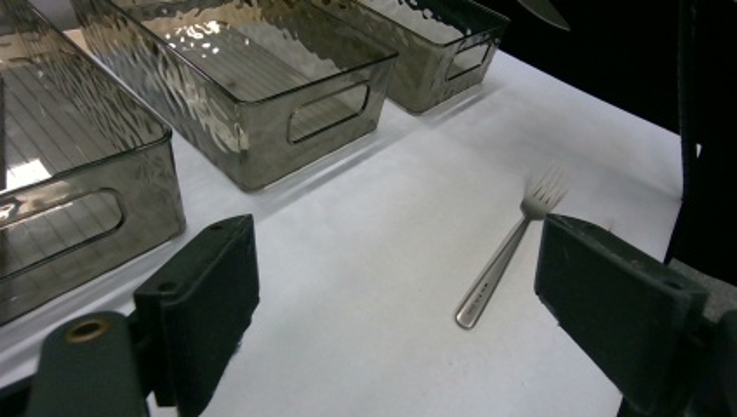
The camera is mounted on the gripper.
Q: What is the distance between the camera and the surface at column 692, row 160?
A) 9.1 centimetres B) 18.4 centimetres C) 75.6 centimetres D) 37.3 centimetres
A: D)
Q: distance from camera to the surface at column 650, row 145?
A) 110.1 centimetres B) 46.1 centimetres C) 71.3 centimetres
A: B)
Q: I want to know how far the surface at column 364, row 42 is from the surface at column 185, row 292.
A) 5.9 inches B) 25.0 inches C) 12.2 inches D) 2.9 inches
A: C)
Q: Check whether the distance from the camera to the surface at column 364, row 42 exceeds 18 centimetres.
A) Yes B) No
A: A)
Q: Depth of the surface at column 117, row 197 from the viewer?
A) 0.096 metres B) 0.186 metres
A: B)
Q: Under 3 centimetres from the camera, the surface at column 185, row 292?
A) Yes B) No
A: B)
